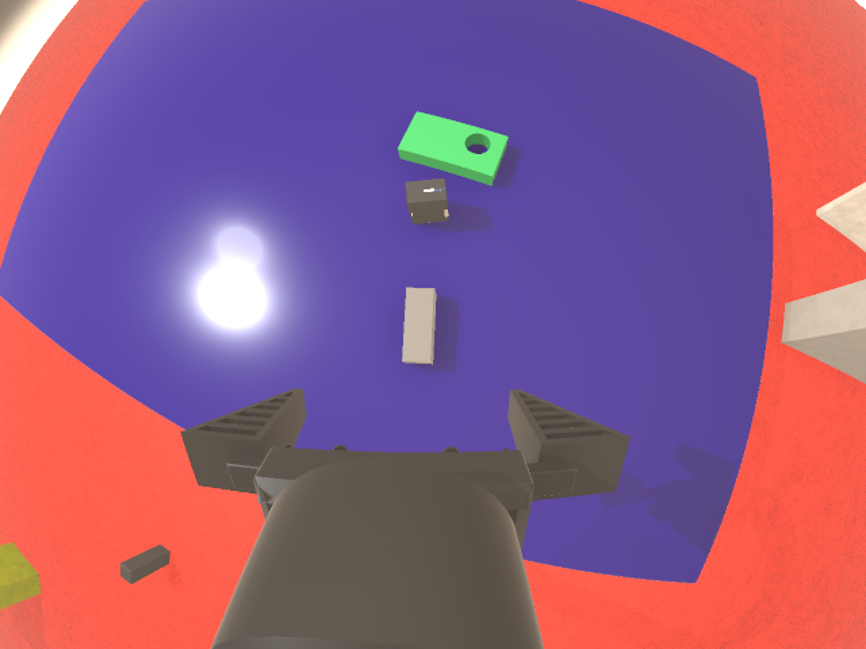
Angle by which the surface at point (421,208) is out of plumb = 1 degree
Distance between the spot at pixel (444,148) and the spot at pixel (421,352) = 23.5 cm
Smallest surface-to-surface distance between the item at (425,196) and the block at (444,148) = 3.8 cm
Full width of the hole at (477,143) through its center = 3.0 cm
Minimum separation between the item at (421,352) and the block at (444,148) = 14.5 cm
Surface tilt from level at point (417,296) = 0 degrees
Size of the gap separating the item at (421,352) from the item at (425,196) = 8.0 cm
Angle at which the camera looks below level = 81 degrees
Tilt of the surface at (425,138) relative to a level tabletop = 0 degrees
